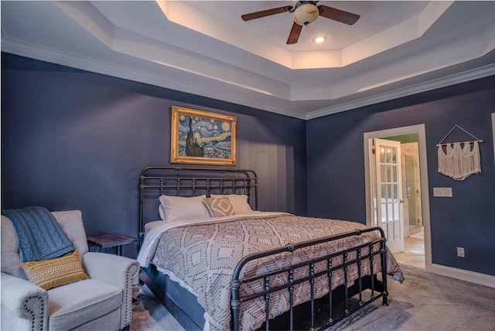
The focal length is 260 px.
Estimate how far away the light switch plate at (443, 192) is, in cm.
349.6
